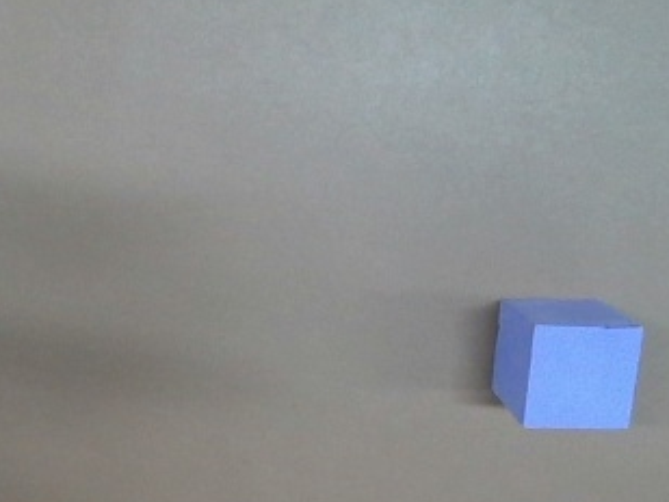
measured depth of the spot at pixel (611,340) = 0.464 m
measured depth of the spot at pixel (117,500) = 0.516 m
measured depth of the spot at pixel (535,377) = 0.464 m
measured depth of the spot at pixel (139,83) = 0.477 m
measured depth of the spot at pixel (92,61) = 0.473 m
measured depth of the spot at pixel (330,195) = 0.498 m
